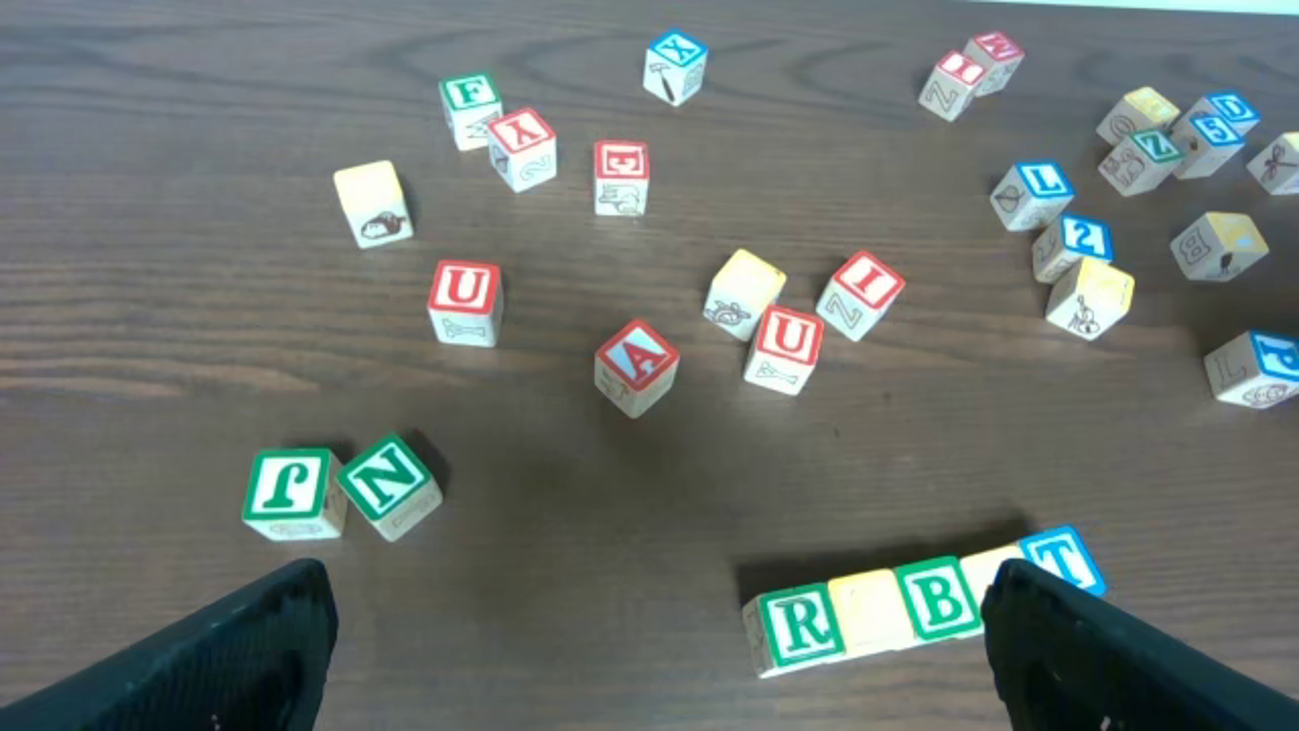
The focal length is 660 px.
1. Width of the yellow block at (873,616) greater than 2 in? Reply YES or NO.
NO.
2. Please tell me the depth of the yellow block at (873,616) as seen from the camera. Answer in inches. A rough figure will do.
About 10 in.
